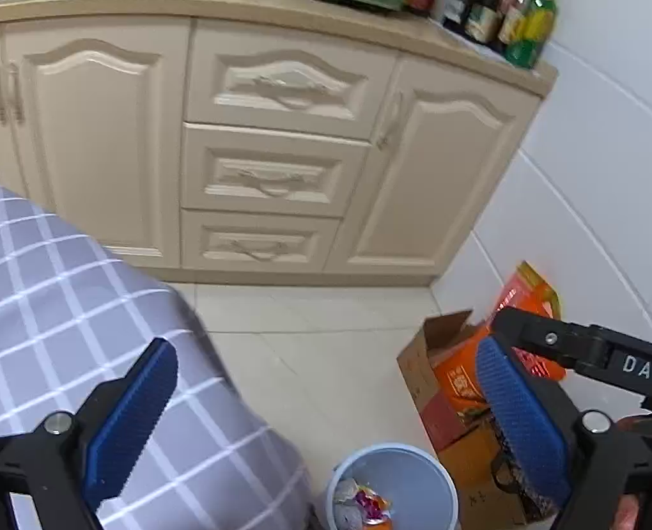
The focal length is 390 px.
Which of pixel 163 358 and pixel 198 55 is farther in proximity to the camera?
pixel 198 55

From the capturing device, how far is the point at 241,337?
1.038 metres

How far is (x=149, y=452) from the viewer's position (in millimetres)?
171

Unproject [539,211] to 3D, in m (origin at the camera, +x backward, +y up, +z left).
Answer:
(-0.861, 0.123, -0.525)

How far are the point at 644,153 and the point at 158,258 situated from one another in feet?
3.851

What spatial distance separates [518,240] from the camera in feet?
3.072

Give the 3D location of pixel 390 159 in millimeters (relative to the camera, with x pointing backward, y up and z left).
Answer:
(-884, 244, -150)

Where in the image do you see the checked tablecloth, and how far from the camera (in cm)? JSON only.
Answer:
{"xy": [2, 303], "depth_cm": 19.3}

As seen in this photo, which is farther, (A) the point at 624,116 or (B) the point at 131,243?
(B) the point at 131,243

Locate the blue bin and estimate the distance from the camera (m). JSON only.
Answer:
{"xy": [395, 502], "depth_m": 0.758}

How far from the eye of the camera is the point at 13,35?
0.467 meters

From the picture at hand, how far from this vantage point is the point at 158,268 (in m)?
1.016

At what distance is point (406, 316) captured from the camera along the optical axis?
1236 mm

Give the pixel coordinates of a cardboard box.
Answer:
(434,367)

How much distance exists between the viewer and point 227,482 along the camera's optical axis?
0.566 feet

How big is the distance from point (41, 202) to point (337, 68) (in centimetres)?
75.7

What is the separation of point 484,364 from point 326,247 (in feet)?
3.170

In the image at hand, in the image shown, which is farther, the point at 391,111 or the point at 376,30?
the point at 391,111

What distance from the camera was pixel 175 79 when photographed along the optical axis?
2.100 ft

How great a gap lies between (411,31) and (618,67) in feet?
1.528
